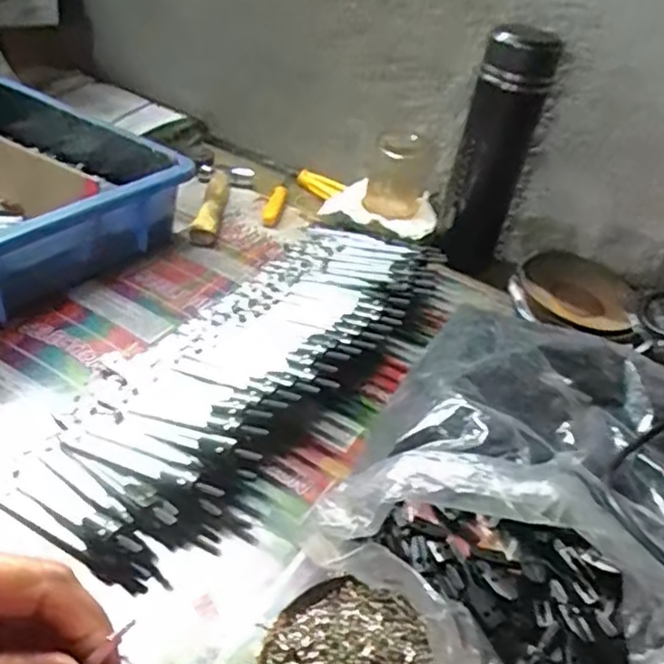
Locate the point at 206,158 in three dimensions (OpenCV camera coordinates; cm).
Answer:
(-14.1, -19.4, 72.9)

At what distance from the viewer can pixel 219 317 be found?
519 millimetres

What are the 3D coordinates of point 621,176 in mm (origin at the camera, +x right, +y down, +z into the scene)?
(270, -145, 607)

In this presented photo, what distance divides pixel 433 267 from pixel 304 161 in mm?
244

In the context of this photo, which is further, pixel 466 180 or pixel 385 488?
pixel 466 180

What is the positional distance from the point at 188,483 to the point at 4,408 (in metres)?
0.16

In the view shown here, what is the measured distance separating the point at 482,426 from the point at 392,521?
8.6 centimetres

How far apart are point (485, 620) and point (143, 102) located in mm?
633

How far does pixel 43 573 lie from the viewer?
223 mm

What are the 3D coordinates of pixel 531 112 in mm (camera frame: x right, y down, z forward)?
(175, -193, 574)

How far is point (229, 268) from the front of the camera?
0.61m

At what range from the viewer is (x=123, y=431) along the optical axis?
408 mm

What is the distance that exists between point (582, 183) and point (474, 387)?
0.32m

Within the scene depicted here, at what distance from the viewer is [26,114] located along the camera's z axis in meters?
0.66

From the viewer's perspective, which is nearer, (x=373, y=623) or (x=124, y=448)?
(x=373, y=623)

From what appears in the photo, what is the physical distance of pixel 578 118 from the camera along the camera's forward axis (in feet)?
1.97

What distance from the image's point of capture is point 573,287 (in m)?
0.65

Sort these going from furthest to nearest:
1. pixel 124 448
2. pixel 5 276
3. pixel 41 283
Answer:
pixel 41 283 > pixel 5 276 > pixel 124 448

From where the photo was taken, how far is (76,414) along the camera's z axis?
42.7 centimetres

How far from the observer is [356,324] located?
0.50 metres

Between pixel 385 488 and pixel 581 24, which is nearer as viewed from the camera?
pixel 385 488

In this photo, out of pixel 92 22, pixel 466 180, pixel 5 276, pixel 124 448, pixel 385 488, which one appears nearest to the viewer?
pixel 385 488

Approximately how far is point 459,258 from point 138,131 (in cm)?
37.9
